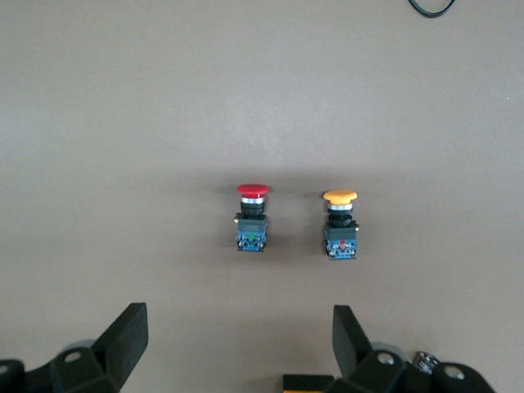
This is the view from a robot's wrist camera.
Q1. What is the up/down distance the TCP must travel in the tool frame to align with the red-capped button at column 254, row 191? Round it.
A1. up 4 cm

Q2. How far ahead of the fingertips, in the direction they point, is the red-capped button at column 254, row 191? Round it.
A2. about 21 cm

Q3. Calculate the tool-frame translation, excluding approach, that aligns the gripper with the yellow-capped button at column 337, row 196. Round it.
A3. right 10 cm; up 4 cm

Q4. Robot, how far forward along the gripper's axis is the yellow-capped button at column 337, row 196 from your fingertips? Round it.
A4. about 21 cm

